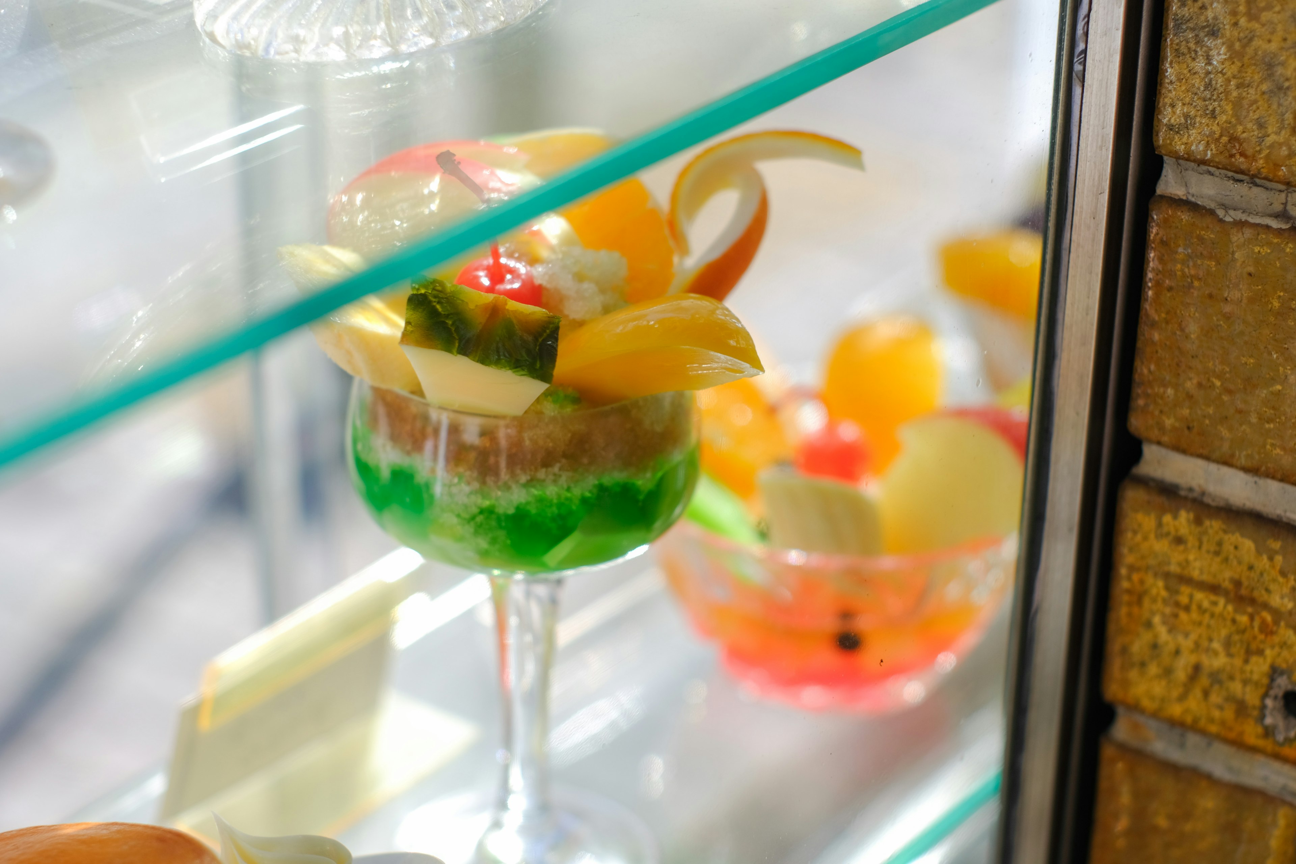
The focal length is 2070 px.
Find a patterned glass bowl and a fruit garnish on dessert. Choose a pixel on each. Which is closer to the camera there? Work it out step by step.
Patterned glass bowl: pixel (837, 616), depth ≈ 72.9 cm
Fruit garnish on dessert: pixel (546, 277), depth ≈ 52.1 cm
Comparison: 52.1 < 72.9
Closer to the camera: fruit garnish on dessert
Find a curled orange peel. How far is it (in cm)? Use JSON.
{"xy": [749, 201], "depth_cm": 57.7}
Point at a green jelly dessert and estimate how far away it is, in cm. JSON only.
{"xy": [525, 478], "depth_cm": 53.7}
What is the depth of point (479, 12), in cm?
52.0
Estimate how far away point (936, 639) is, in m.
0.743
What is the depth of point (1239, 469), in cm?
57.6
